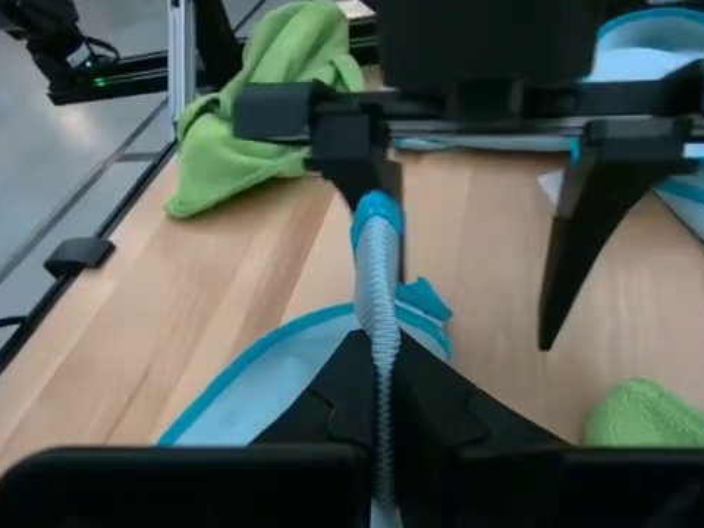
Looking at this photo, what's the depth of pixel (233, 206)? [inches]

Roughly 14.4 in.

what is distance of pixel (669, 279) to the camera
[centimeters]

Roughly 23.7 cm.

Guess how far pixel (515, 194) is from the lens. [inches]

Roughly 11.9 in.

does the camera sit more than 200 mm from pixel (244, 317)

Yes.

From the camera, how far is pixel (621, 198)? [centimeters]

Roughly 15.5 cm.

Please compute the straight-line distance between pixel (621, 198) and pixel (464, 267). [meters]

Roughly 0.120 m.

